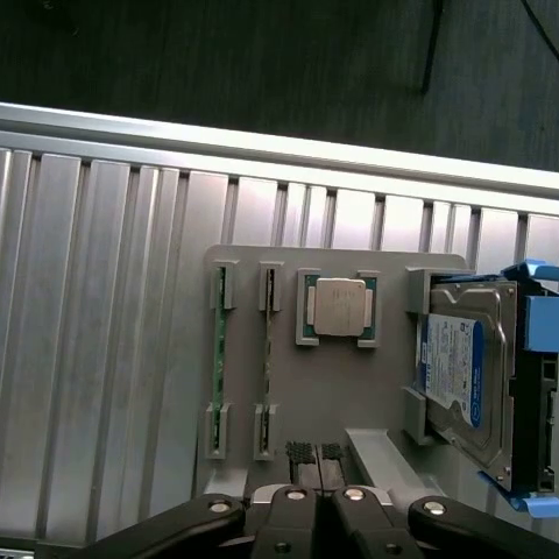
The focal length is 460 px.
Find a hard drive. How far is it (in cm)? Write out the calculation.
Pixel: (488, 387)
Opposite edges: (487, 281), (487, 474)
Size in the image = 474 - 281 = 193 px
Physical size ≈ 10.1 cm
Distance from the camera = focal length · physical size / size in the image = 460 · 10.1 / 193 = 24.1 cm
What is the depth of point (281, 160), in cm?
37.4
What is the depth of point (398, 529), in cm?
9.1
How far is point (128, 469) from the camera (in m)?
0.36
